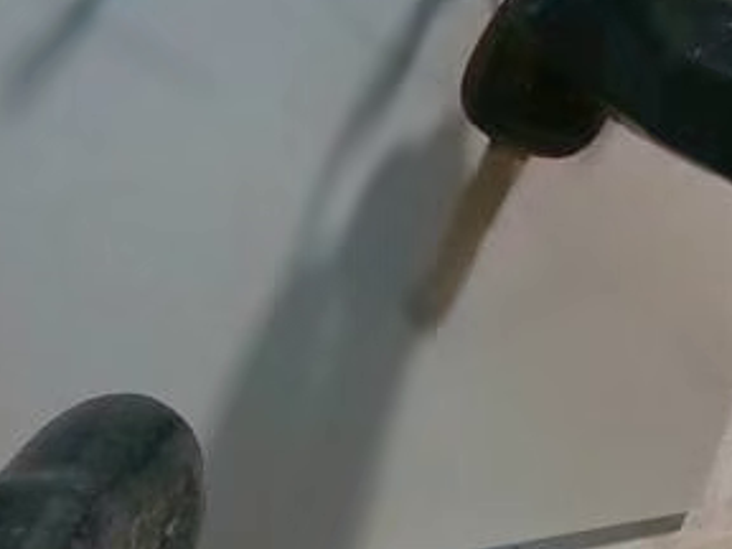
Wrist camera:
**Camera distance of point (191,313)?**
20.2 cm

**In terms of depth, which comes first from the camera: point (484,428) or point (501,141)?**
point (501,141)

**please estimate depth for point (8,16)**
16.9 cm

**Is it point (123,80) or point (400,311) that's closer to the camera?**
point (123,80)

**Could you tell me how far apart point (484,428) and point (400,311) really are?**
4.5 cm

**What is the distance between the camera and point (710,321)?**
27.8 cm

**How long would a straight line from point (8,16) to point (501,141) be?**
9.1 cm

